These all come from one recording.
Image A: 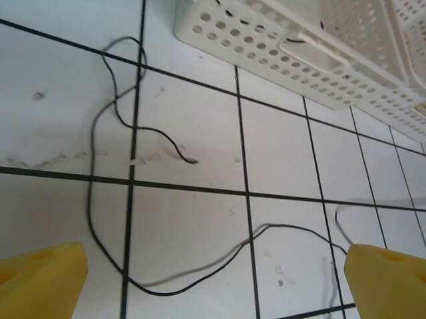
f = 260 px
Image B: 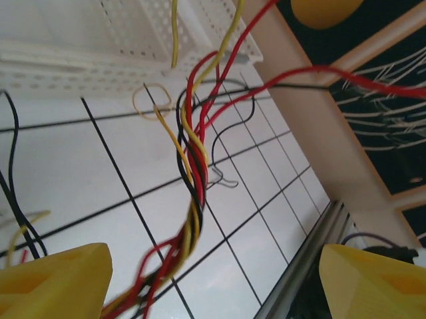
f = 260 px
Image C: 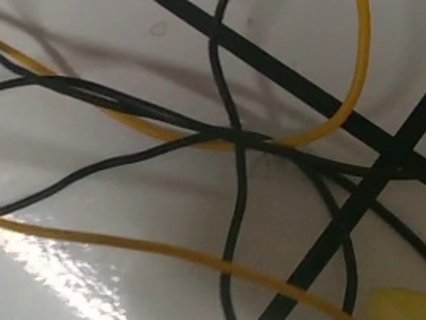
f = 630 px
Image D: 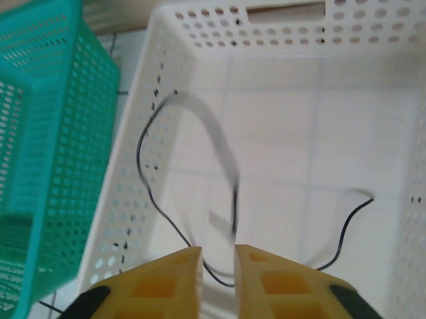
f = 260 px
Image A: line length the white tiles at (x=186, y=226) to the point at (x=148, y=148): 0.064 m
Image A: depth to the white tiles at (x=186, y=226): 0.191 m
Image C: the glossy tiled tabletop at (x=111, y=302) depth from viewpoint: 0.134 m
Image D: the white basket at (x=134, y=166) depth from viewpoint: 0.265 m
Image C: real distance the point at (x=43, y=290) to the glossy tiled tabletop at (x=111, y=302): 0.016 m
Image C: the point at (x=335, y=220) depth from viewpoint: 0.122 m
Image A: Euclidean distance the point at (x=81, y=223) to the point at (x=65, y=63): 0.113 m
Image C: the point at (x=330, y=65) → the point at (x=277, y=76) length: 0.010 m
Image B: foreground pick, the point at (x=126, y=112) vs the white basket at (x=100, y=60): the white basket at (x=100, y=60)
